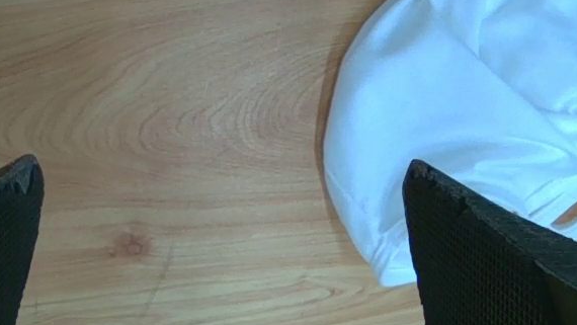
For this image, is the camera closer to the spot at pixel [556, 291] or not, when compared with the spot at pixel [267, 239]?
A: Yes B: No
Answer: A
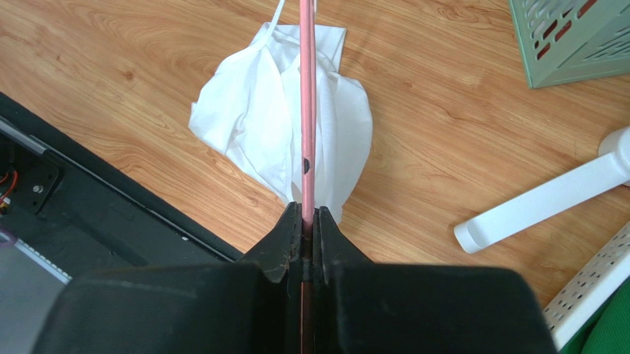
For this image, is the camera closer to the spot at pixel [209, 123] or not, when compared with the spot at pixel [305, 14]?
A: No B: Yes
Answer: A
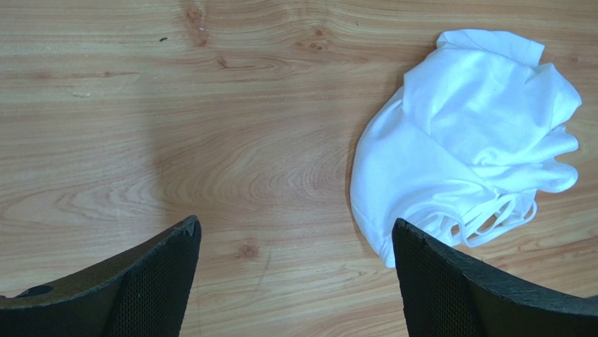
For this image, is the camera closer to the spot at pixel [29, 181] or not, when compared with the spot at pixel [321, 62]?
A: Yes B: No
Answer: A
